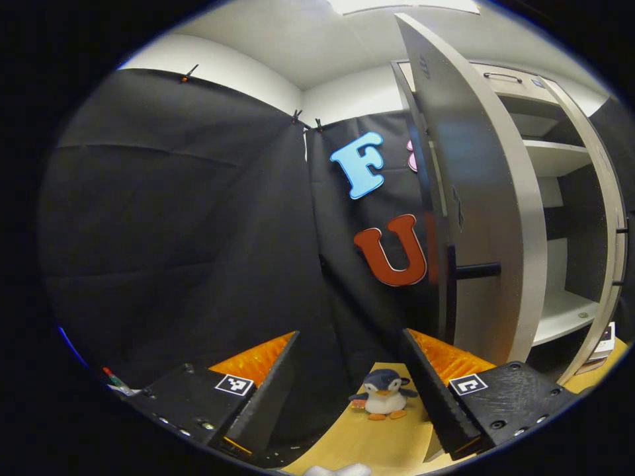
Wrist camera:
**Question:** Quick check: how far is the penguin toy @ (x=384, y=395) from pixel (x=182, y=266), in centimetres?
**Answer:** 72.4 cm.

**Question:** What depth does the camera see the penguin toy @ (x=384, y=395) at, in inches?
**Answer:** 16.6 in.

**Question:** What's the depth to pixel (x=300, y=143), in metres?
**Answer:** 1.034 m.

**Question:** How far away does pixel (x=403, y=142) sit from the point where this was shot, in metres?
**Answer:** 0.876 m.

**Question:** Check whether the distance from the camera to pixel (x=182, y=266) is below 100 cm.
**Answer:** Yep.

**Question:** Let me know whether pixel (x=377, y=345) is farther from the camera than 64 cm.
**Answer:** Yep.

